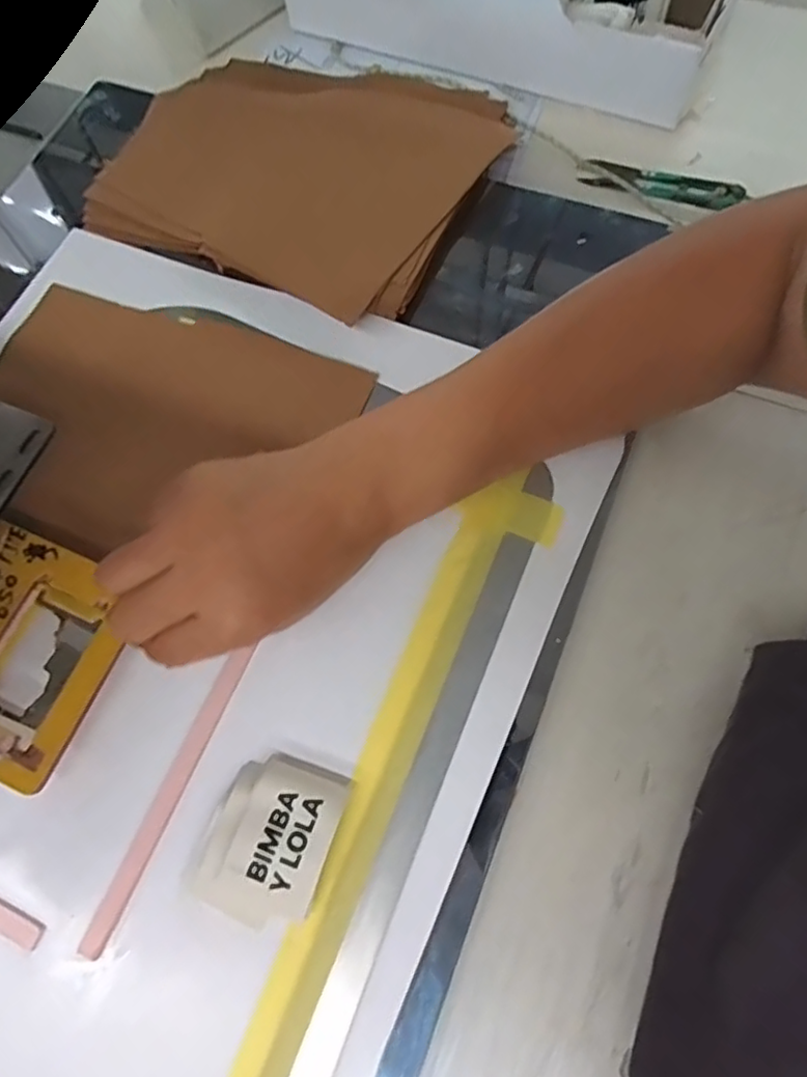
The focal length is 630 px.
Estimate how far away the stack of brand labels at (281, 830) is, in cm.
28.4
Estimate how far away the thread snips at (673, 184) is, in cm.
42.0
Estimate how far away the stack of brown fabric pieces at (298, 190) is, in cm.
43.6
